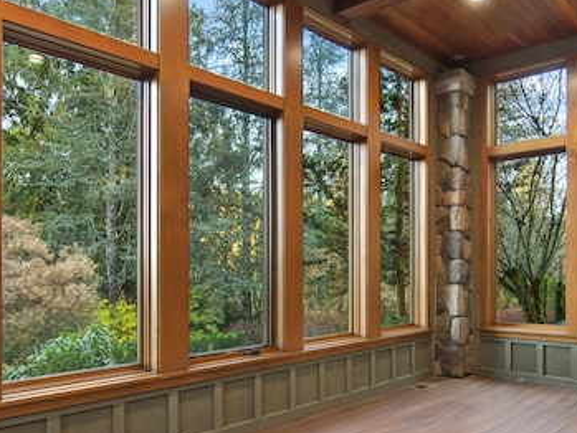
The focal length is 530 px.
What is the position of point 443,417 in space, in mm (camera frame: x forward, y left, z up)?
(4083, -1267, -1634)

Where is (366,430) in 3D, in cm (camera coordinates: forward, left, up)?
(383, -59, -160)

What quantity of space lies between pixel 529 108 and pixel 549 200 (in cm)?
107

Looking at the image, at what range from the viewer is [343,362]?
465cm

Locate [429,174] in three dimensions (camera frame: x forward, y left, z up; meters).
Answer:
(5.74, -1.58, 0.47)

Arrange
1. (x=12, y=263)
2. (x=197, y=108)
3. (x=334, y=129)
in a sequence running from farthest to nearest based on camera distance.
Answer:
1. (x=334, y=129)
2. (x=197, y=108)
3. (x=12, y=263)

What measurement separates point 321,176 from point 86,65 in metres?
2.10

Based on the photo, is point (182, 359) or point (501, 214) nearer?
point (182, 359)

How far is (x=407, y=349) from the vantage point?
534 centimetres

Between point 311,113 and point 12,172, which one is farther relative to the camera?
point 311,113

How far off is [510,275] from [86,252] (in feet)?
14.3

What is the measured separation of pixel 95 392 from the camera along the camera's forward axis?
3.15m

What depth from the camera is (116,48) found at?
3408mm

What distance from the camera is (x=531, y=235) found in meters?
5.48

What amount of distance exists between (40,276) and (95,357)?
592 millimetres

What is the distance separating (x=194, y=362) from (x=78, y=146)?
158 cm

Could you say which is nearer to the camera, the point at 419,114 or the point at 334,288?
the point at 334,288

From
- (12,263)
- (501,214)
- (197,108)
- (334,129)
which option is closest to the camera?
(12,263)

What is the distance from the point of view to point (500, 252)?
5.72 metres

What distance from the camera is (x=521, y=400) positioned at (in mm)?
4520

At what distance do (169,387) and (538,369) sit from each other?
383 cm

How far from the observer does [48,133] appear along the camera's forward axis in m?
3.24

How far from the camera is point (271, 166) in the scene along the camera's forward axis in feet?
14.3
